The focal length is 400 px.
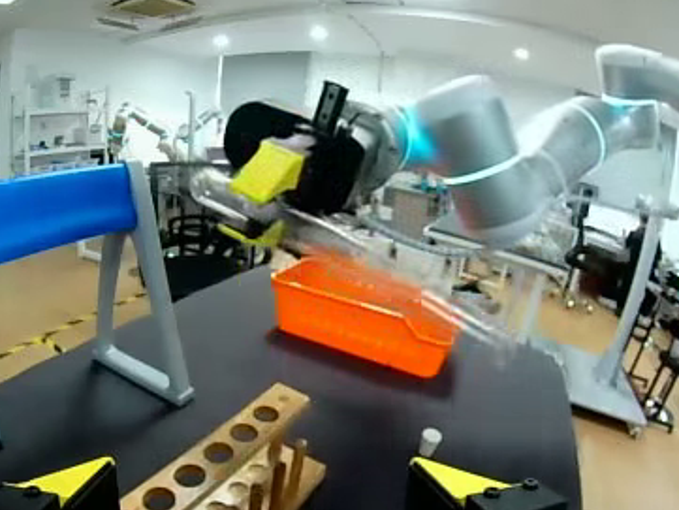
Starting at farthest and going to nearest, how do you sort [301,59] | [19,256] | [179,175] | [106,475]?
[301,59] → [179,175] → [19,256] → [106,475]

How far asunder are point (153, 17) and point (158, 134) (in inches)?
91.05

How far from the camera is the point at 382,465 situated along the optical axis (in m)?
0.375

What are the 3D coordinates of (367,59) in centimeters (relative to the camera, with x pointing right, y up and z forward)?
(50.1, 275.1, 515.1)

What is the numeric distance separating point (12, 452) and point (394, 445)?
419 mm

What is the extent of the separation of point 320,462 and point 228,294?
0.442 m

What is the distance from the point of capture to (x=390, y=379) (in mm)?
545

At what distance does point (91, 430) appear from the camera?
1.091 ft

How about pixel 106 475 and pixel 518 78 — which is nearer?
pixel 106 475

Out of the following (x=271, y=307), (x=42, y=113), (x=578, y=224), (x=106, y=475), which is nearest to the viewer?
(x=106, y=475)

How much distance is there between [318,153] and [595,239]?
4991 millimetres

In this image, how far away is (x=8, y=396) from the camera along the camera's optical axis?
337mm

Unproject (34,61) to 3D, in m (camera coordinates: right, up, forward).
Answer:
(-3.238, 2.439, 3.190)

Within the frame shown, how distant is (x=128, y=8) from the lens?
10.649ft

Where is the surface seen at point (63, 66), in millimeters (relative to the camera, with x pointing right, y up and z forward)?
(-3065, 2432, 3538)

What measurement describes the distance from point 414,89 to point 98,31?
4069 mm

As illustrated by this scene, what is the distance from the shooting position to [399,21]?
364.3 cm

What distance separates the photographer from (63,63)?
3524 mm

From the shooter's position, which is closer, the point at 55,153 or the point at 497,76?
the point at 55,153

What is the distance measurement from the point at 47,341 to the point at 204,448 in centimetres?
206.9

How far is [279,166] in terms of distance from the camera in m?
0.210

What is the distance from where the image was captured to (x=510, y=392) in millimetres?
557

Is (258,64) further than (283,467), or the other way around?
(258,64)
